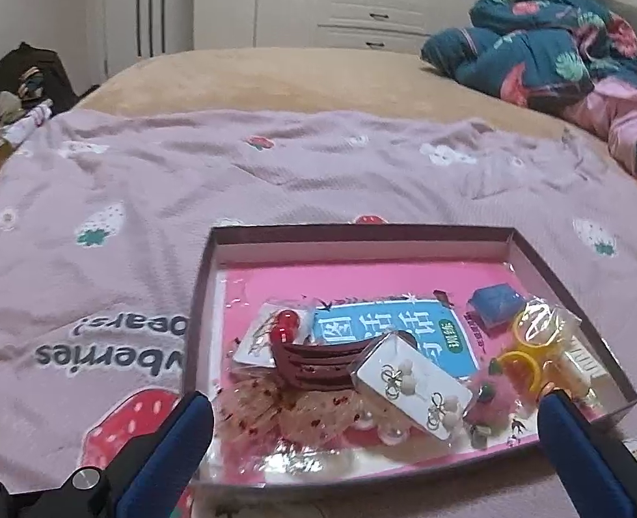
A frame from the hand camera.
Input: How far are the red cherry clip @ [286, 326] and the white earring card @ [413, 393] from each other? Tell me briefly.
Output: Estimated: 9.3 cm.
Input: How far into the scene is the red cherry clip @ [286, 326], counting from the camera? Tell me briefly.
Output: That's 25.9 cm.
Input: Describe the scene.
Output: A shallow box of small accessories, including earrings on a card and a hair clip, sits on a bed covered with strawberry-print fabric. A crumpled floral quilt lies at the back right, and white furniture stands behind the bed. Two gripper fingers reach in from the bottom of the view.
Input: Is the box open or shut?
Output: The box is open, with its contents showing.
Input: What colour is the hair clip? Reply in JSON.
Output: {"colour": "dark red"}
